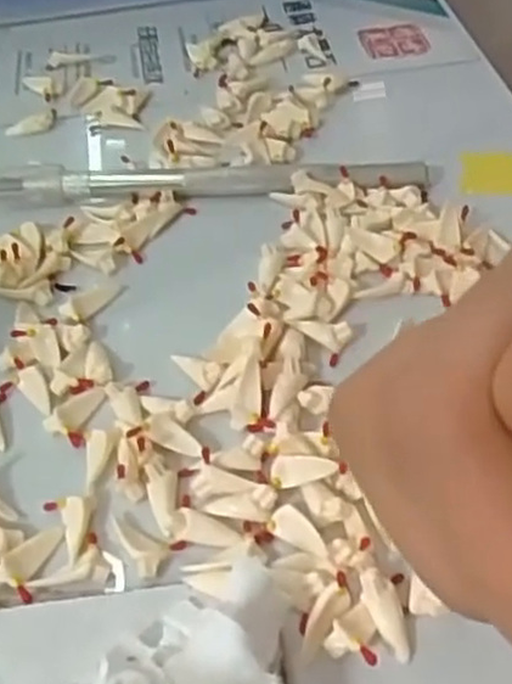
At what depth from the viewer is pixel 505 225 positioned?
0.236 metres

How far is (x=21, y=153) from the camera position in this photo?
0.882ft

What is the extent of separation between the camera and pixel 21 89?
0.299m

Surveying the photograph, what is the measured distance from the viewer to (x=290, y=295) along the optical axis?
21.5 centimetres

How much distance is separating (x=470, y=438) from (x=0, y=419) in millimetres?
131

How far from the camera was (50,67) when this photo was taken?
12.16 inches

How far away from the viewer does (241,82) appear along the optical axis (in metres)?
0.288

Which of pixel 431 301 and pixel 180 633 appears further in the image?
pixel 431 301

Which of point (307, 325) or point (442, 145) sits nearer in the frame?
point (307, 325)

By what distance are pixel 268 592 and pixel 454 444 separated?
2.63 inches

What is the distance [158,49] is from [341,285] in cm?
15.1

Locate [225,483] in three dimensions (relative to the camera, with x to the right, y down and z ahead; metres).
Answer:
(-0.006, 0.030, 0.176)

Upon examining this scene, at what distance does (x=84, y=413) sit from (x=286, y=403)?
0.152 feet

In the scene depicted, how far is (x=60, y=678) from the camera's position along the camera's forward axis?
149 mm

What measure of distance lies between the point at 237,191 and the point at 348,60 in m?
0.085

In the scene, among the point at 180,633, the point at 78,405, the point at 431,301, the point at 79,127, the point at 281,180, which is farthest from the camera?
the point at 79,127

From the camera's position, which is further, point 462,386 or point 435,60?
point 435,60

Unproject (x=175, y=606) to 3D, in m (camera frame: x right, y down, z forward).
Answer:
(-0.015, 0.049, 0.157)

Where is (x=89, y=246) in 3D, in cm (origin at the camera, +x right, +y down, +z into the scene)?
(-4.7, -2.7, 23.7)

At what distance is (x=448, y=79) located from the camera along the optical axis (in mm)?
289

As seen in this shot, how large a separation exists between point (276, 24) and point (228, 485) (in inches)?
8.10

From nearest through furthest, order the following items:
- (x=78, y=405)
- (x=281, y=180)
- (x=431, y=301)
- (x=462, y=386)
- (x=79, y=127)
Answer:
(x=462, y=386)
(x=78, y=405)
(x=431, y=301)
(x=281, y=180)
(x=79, y=127)

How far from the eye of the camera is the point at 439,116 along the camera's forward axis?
10.87 inches
